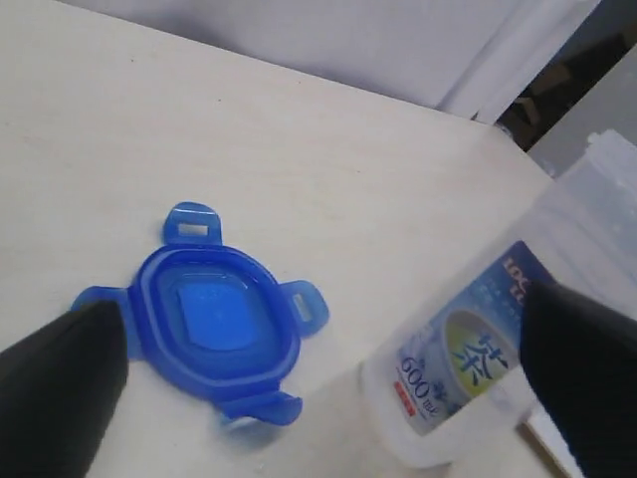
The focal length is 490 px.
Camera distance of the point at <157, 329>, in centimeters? The depth is 20.7 cm.
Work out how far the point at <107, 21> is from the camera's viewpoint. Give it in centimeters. Roughly 38.7 cm from the viewpoint.
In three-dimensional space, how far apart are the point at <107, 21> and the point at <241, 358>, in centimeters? It's about 29.9 cm.
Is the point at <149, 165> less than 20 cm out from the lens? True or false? false
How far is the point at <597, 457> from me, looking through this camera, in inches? About 3.3 in.
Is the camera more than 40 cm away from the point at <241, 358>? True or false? false
